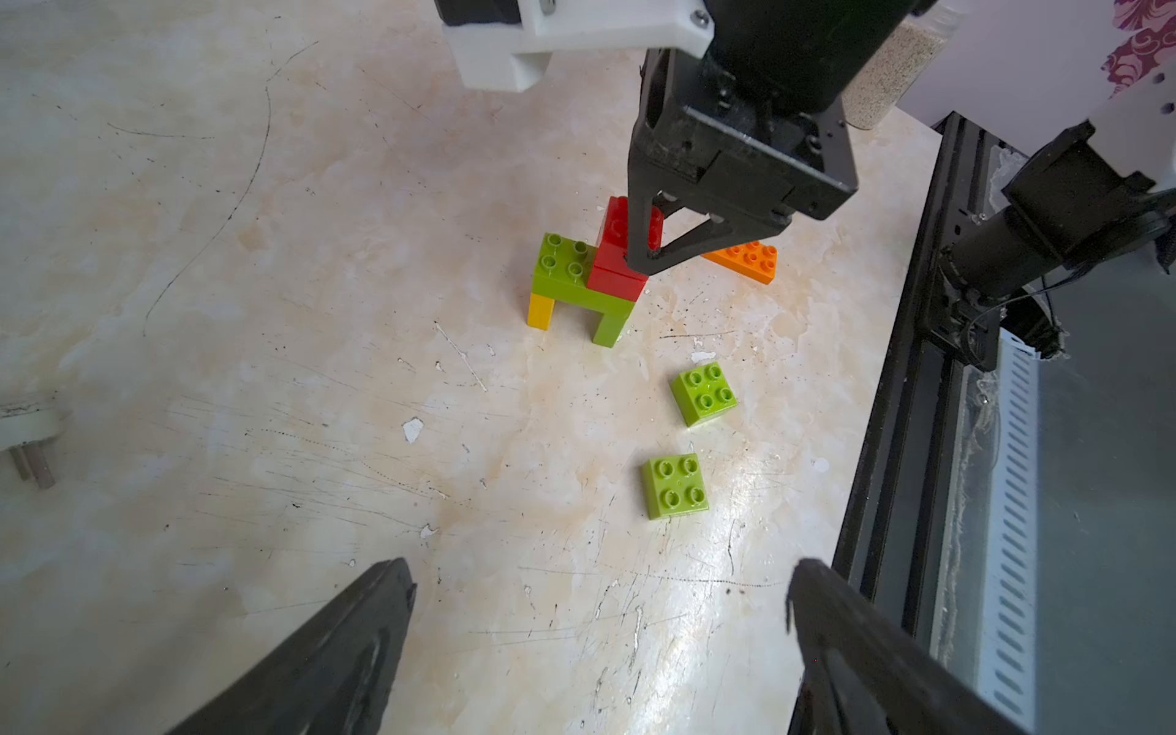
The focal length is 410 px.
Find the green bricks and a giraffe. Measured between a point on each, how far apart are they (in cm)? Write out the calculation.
Green bricks: pixel (675, 485), depth ≈ 24.3 cm
Giraffe: pixel (577, 286), depth ≈ 24.3 cm
Difference in the image plane ≈ 12.5 cm
Depth difference = 24.3 - 24.3 = 0.0 cm
Straight-line distance = √(difference in the image plane² + depth difference²) = √(12.5² + 0.0²) = 12.5 cm
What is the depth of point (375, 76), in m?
0.36
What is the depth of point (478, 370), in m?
0.27
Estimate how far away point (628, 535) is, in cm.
24.4
